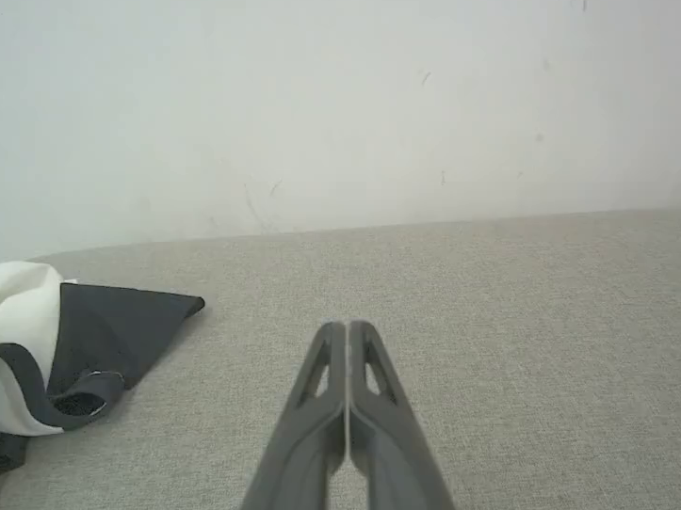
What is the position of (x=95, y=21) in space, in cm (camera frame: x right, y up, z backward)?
(-26.8, 25.6, -51.8)

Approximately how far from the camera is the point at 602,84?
21.88 inches

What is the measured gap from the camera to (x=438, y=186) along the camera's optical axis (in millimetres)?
629

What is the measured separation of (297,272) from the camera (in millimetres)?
413

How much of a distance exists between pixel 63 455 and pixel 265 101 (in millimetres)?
431

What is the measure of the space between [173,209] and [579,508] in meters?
0.58

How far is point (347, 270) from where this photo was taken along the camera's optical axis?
40.7 centimetres

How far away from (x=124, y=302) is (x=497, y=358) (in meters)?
0.26

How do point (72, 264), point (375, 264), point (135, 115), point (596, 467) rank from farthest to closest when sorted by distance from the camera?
point (135, 115), point (72, 264), point (375, 264), point (596, 467)

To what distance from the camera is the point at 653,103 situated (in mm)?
567

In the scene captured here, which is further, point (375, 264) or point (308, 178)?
point (308, 178)

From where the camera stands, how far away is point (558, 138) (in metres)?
0.59

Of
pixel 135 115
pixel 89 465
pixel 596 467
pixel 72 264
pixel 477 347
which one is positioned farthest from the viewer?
pixel 135 115

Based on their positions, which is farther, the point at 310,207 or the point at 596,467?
the point at 310,207

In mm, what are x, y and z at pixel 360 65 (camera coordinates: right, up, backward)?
(23, 220, -544)

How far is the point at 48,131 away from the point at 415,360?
1.793ft

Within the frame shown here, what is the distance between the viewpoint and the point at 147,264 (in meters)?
0.46

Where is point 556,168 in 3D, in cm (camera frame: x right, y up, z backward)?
(29.1, 11.6, -61.7)

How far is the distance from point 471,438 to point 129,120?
21.12 inches

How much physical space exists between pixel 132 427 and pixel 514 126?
533 millimetres

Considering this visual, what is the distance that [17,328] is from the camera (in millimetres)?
295

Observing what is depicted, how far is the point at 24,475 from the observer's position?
259mm

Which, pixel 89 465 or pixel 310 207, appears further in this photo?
pixel 310 207
